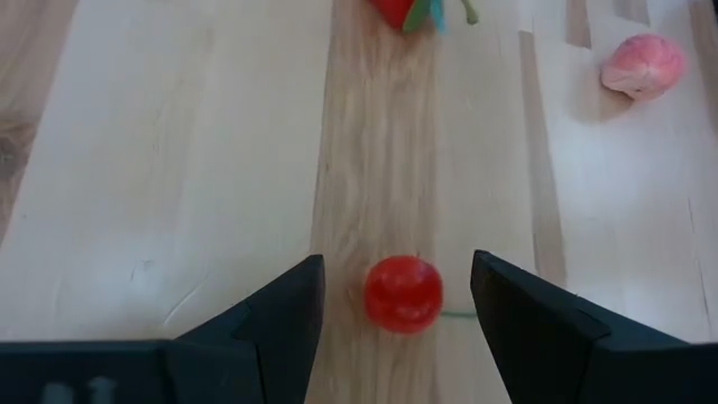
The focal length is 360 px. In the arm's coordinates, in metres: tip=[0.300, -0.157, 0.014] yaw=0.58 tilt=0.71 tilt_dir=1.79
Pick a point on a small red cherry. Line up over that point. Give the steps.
Small red cherry: at (403, 294)
Going straight down, the gripper lands at: (393, 270)
Error right in the image: about 0.002 m
Error up in the image: about -0.007 m
Image right, in the arm's axes = (cos(yaw), sin(yaw)) = (cos(0.58), sin(0.58)) = (0.836, 0.548)
Image up, in the arm's axes = (-sin(yaw), cos(yaw)) = (-0.548, 0.836)
Move = error right * image right + error up * image up = 0.002 * (0.836, 0.548) + (-0.007) * (-0.548, 0.836) = (0.006, -0.005) m
New position = tip + move = (0.300, -0.157) + (0.006, -0.005) = (0.306, -0.162) m
Distance to move = sqrt(0.006^2 + (-0.005)^2) = 0.008 m
Lined up before moving (within 0.02 m)? 0.008 < 0.02, so yes
